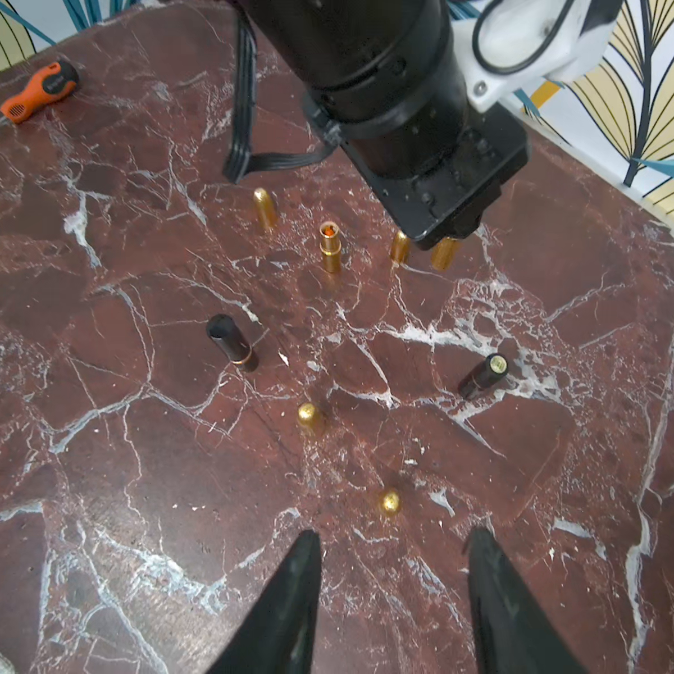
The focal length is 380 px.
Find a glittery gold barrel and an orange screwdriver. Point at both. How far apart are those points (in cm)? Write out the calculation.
Glittery gold barrel: pixel (328, 232), depth ≈ 34.2 cm
Orange screwdriver: pixel (55, 80), depth ≈ 41.1 cm
Difference across the image ≈ 35.4 cm
Depth difference = 41.1 − 34.2 = 6.9 cm
Straight-line distance = √(difference across the image² + depth difference²) = √(35.4² + 6.9²) = 36.1 cm
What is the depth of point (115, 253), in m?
0.37
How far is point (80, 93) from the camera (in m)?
0.43
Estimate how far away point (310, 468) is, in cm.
32.0
